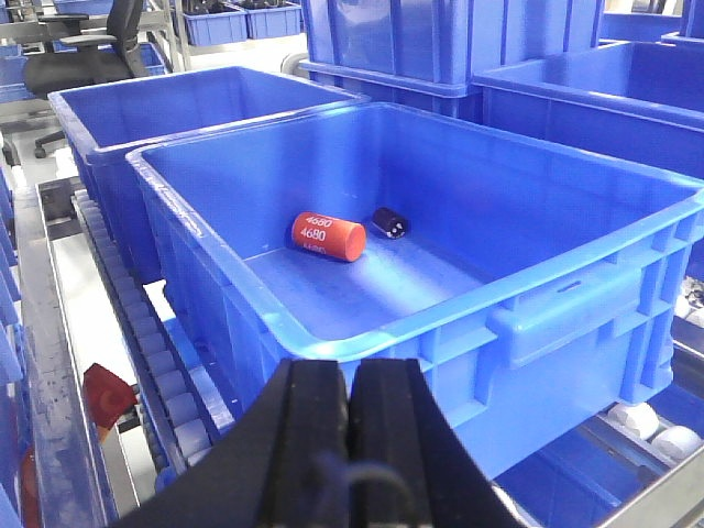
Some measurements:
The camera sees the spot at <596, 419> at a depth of 16.5 inches.
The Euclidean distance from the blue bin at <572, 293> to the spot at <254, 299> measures 6.8 inches.
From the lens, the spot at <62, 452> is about 15.5 inches away.
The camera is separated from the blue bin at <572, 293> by 11.8 inches.
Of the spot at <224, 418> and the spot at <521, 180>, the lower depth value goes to the spot at <224, 418>.
